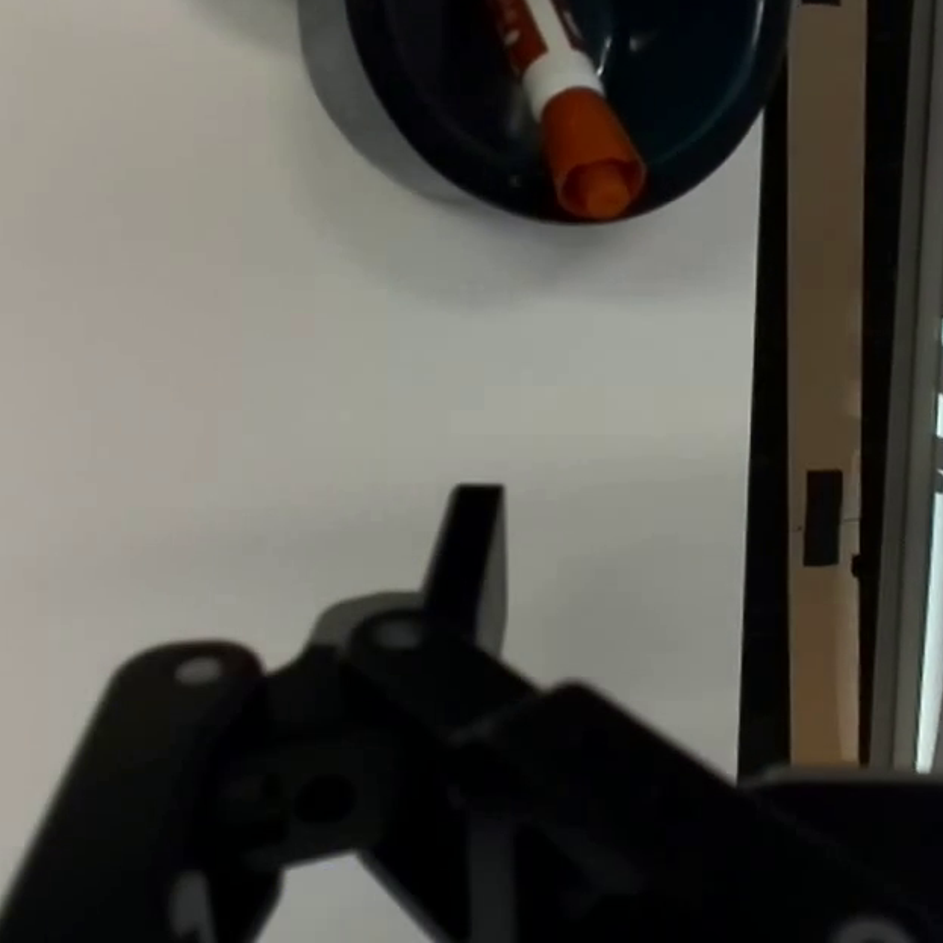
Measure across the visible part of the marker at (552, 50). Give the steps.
Physical size ≈ 1.6 cm
Opposite edges: (514, 69), (580, 38)
Size in the image = sqrt((580 - 514)^2 + (69 - 38)^2) = 73 px
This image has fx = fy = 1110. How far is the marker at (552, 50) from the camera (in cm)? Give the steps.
Distance = focal length * physical size / size in the image = 1110 * 1.6 / 73 = 24.3 cm
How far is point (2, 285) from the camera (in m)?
0.280
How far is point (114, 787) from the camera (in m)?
0.091
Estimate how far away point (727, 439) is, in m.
0.372
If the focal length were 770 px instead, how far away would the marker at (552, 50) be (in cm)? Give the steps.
Distance = focal length * physical size / size in the image = 770 * 1.6 / 73 = 16.9 cm
